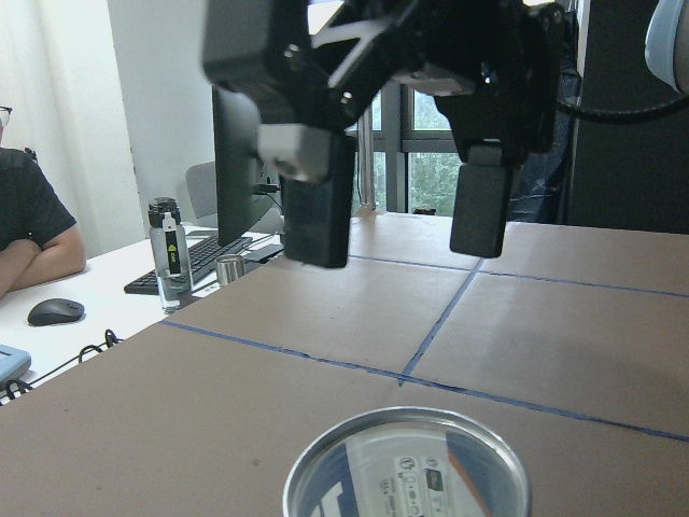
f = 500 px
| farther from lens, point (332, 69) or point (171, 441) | point (171, 441) |
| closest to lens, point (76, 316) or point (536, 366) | point (536, 366) |
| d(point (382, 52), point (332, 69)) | 0.016 m |
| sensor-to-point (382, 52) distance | 0.142 m |
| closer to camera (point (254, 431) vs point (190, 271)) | point (254, 431) |
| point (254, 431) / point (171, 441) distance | 0.083 m |
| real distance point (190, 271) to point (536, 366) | 0.717 m |
